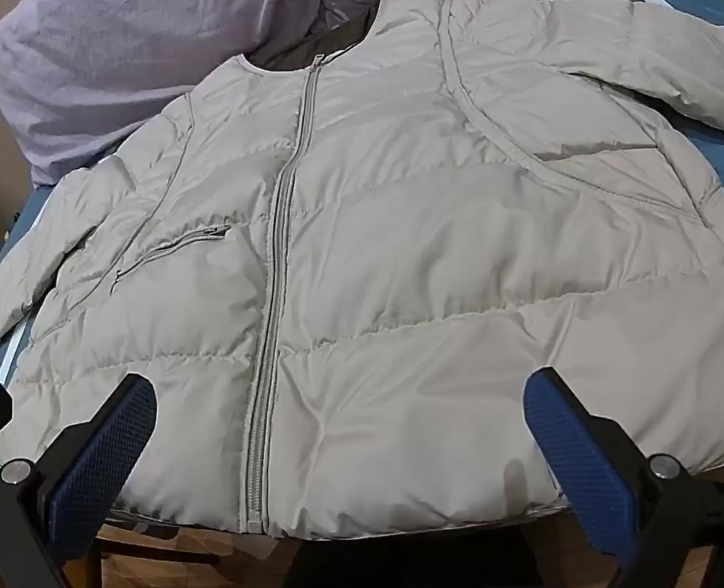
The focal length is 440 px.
Query: Can you tell how far point (x=454, y=545) is from the camera? Answer in cm.
Result: Its depth is about 38.5 centimetres.
Query: Is the separation between point (x=502, y=47) and the camera under 42 centimetres?
Result: yes
Query: Need depth of point (x=442, y=517) from the camera. Answer in cm.
Result: It's 15.7 centimetres away.
Query: How much distance lies between point (x=184, y=298) and point (x=442, y=517), point to point? Answer in cm.
Result: Estimated: 19.0 centimetres.
